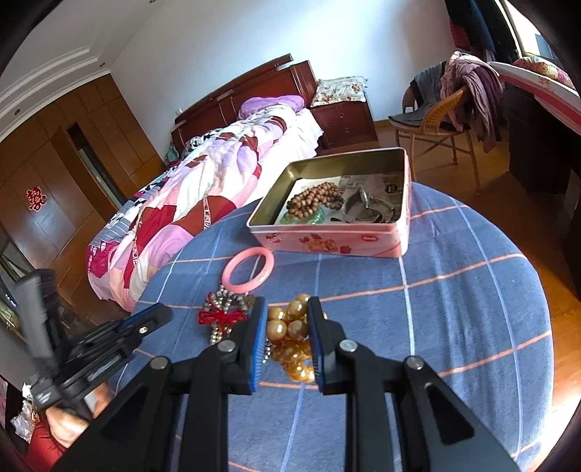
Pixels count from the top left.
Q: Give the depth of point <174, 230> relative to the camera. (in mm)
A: 647mm.
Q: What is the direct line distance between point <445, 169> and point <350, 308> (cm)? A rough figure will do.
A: 148cm.
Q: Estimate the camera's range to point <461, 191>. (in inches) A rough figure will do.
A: 37in.
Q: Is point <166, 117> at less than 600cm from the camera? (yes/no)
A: Yes.
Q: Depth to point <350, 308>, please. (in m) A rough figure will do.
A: 0.20m.
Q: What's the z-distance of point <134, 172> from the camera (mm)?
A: 2696mm.
